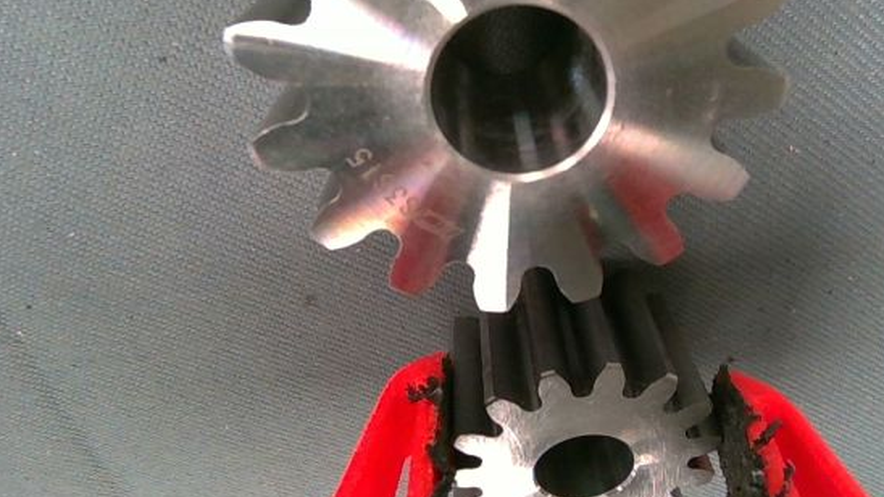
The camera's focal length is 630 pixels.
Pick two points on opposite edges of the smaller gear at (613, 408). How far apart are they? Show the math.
Real size ≈ 3.5 cm
Edges: (453, 412), (710, 406)
Size in the image = sqrt((710 - 453)^2 + (412 - 406)^2) = 257 px
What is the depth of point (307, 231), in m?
0.098
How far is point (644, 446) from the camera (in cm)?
8.8
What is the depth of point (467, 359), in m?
0.094
